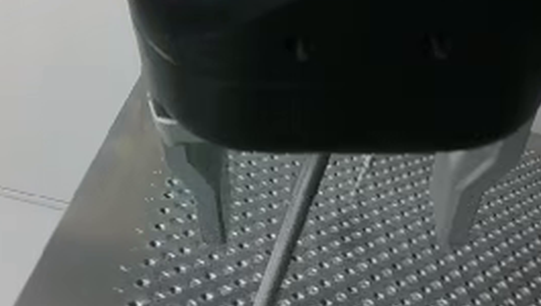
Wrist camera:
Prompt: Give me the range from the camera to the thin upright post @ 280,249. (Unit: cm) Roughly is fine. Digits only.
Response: 32

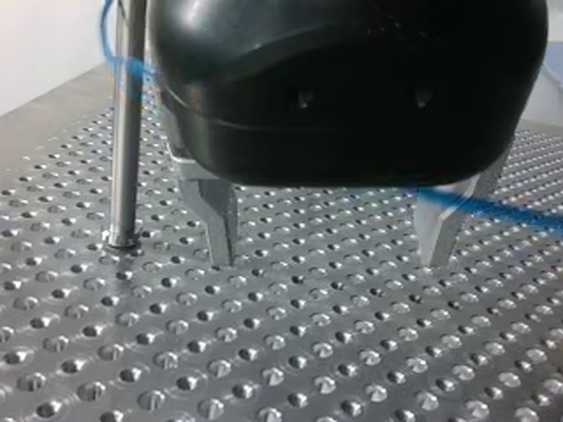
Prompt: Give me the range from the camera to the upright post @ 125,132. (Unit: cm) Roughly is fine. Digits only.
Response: 24

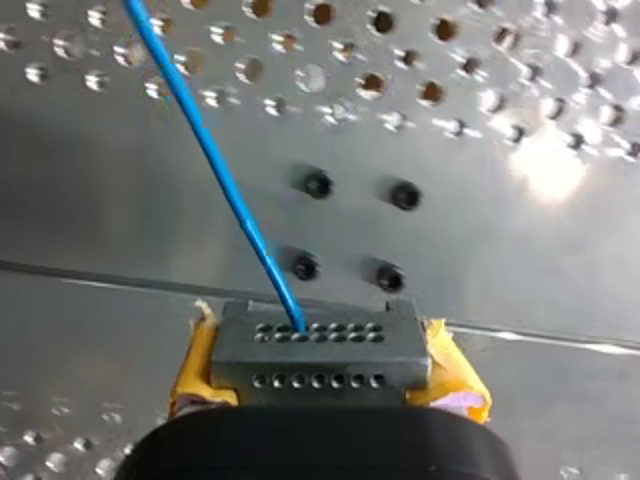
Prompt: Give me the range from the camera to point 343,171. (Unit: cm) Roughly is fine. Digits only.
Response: 21

